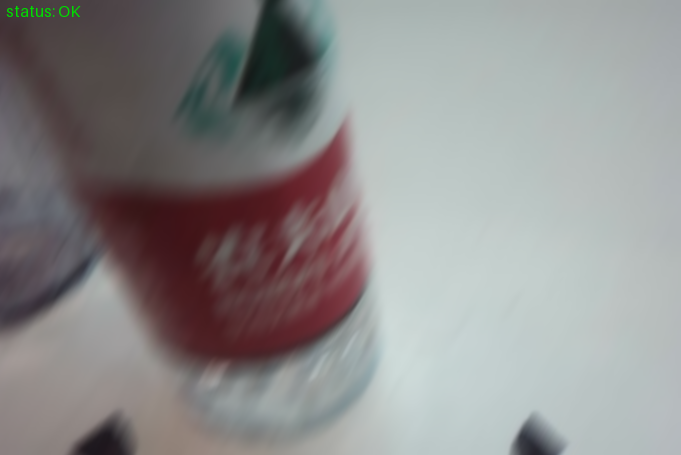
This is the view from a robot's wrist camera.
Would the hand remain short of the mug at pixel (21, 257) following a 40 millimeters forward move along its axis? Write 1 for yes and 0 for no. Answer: 1
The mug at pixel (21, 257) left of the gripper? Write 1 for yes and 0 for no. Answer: 1
